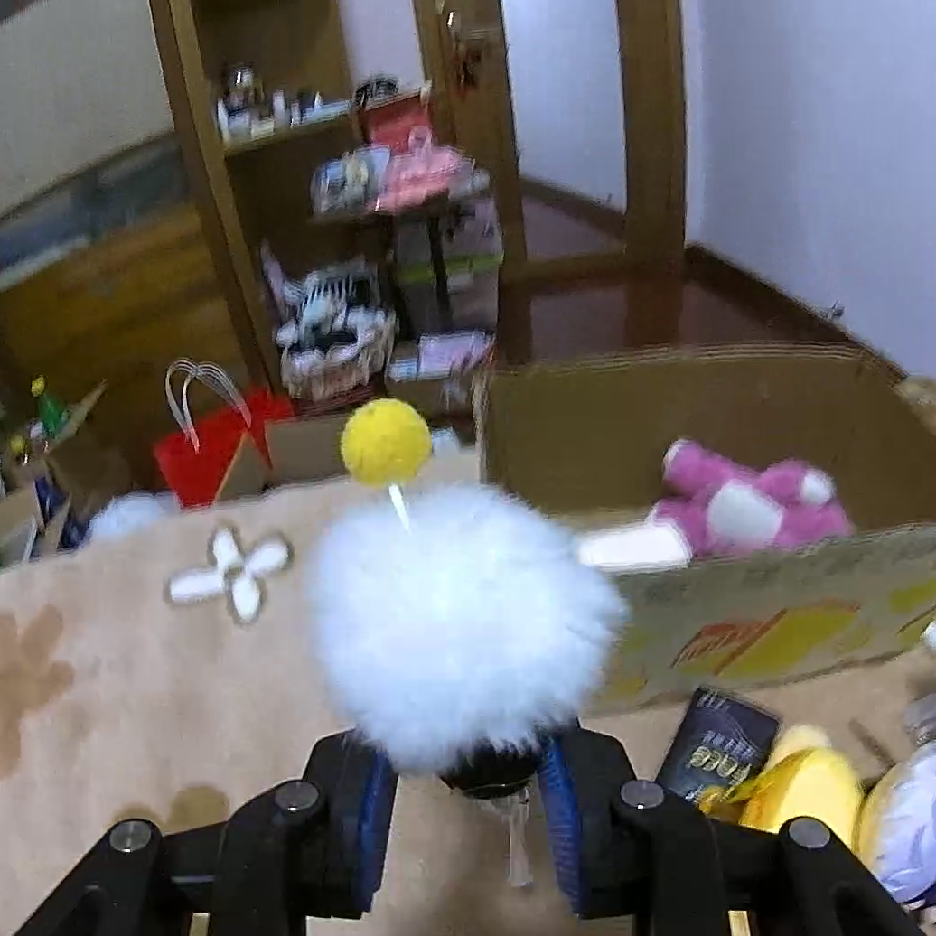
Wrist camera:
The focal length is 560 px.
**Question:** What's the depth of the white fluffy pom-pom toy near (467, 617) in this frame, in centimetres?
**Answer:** 8.5 cm

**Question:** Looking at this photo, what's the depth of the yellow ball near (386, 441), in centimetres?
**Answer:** 8.8 cm

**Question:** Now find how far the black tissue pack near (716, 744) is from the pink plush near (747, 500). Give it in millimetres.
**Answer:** 133 mm

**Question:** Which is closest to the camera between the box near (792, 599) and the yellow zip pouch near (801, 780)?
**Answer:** the yellow zip pouch

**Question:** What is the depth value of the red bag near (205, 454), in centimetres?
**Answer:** 75.9 cm

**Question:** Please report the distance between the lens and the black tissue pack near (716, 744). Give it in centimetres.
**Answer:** 21.7 cm

